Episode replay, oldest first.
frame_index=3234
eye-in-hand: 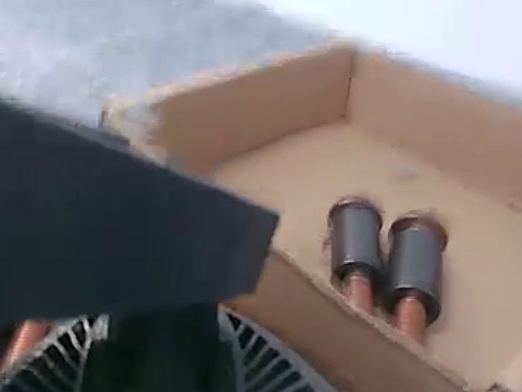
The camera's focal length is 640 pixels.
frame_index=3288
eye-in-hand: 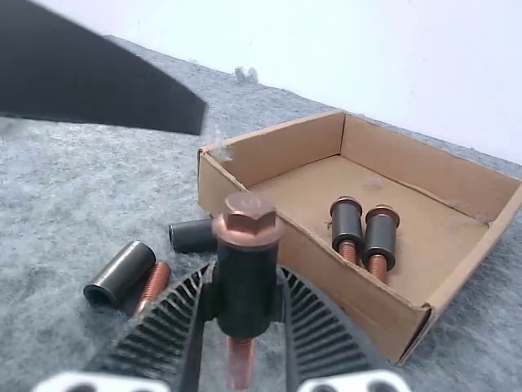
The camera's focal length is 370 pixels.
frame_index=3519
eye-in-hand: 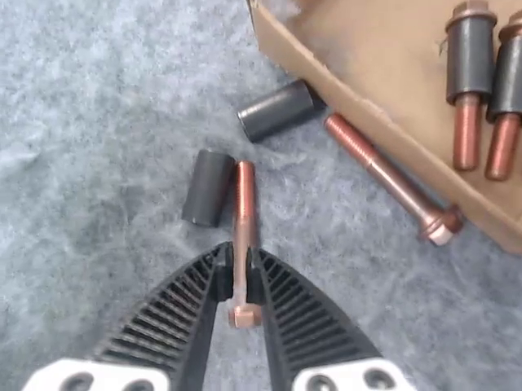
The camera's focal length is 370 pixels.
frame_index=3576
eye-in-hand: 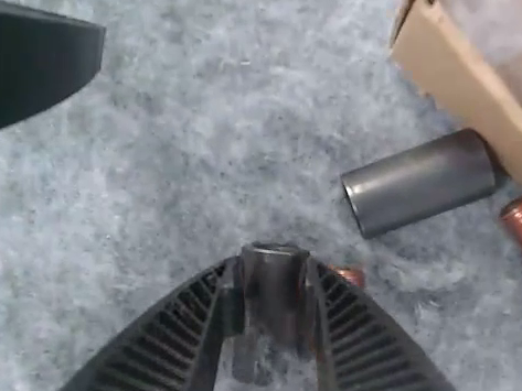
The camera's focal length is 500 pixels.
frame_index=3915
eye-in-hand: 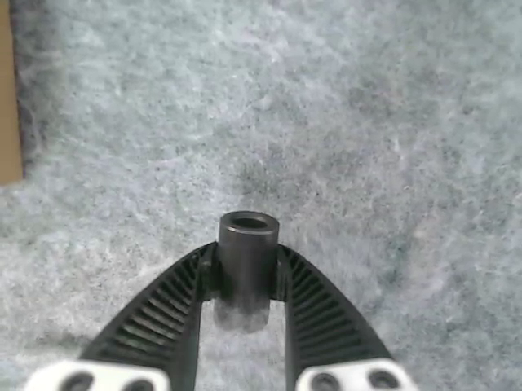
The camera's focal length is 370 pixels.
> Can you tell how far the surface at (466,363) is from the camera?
around 145 mm
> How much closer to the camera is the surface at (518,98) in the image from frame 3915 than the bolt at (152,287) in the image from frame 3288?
55 mm
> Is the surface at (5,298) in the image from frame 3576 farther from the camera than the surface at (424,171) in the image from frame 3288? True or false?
false
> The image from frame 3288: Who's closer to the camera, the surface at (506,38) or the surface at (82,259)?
the surface at (82,259)
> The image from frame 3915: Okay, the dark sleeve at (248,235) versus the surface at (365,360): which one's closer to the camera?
the surface at (365,360)
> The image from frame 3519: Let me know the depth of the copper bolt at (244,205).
around 178 mm
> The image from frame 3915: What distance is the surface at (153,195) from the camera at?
around 141 mm
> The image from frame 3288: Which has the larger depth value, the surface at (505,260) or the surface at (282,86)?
the surface at (282,86)
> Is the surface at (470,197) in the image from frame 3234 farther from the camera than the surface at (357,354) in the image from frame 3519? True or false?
true
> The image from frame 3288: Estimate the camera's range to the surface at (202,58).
around 540 mm
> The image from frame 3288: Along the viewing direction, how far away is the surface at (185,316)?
around 92 mm
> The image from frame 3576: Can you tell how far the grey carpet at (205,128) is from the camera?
around 147 mm
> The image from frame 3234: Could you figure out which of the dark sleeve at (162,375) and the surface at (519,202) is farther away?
the surface at (519,202)
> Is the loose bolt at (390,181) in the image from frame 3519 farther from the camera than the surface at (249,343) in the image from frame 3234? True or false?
true
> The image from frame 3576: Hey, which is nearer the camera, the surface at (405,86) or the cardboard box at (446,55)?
the cardboard box at (446,55)
